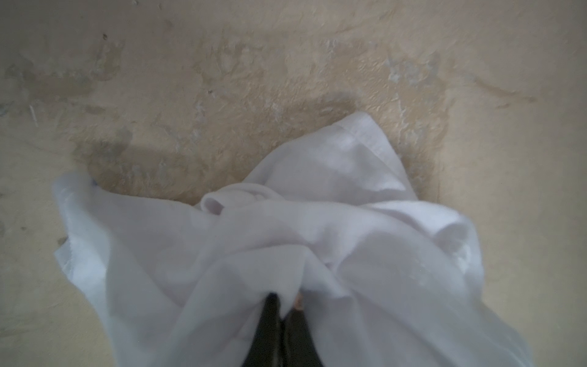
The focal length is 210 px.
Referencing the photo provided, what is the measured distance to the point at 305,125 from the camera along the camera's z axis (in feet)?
0.393

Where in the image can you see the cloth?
(317, 228)

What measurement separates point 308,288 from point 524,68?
0.516ft

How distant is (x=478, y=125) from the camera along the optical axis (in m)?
0.116

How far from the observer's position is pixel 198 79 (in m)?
0.120

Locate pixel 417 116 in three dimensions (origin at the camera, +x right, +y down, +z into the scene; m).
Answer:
(0.077, -0.032, 0.117)

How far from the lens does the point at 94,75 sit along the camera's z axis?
4.79 inches

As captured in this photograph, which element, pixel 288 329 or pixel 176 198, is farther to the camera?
pixel 176 198

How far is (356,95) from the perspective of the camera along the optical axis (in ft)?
0.383

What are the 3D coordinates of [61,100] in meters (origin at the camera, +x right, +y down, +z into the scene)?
(-0.134, -0.044, 0.125)

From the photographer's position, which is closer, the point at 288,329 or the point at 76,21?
the point at 288,329

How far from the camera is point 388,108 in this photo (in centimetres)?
11.7

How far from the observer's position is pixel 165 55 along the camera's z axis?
0.389ft

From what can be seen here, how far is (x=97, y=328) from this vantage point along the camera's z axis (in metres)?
0.143

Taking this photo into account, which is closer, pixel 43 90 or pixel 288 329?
pixel 288 329

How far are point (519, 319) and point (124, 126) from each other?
26.9cm

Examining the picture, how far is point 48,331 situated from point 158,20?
210mm

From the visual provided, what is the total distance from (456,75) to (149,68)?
174 mm
